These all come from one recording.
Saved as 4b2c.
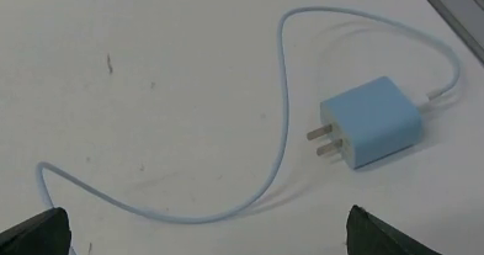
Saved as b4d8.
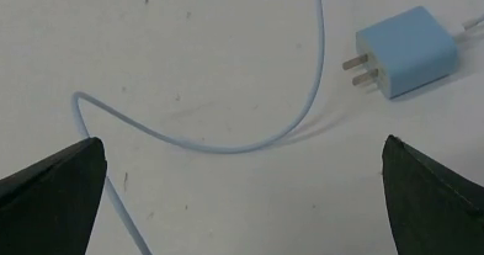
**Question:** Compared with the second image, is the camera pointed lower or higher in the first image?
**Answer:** Higher.

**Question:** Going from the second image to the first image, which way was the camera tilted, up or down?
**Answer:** Up.

